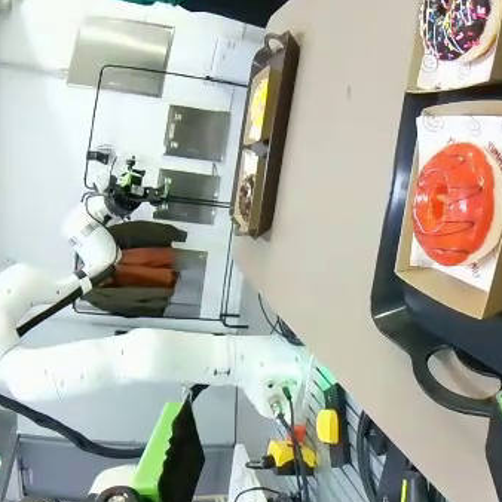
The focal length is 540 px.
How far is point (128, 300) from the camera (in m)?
4.186
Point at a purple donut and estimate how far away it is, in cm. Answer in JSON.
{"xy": [462, 5], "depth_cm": 37.8}
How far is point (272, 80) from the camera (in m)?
0.946
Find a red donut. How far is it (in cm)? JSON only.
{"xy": [456, 202], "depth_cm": 38.5}
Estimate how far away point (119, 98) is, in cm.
392.2
